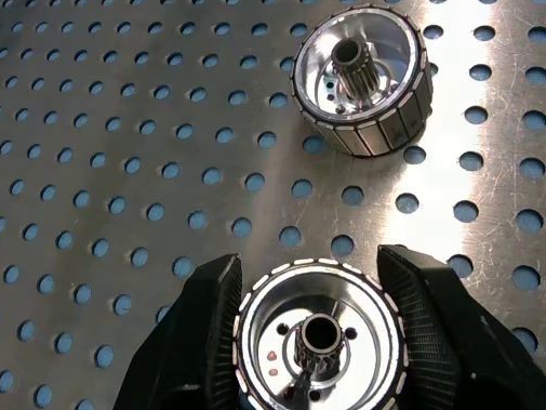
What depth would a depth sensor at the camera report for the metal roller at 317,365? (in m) 0.091
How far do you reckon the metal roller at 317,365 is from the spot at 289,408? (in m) 0.011
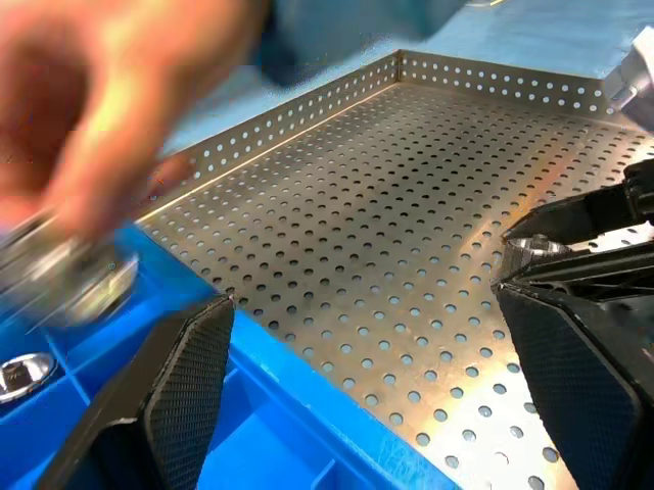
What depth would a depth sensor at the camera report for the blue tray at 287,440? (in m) 0.185
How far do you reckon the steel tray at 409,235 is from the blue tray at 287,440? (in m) 0.193
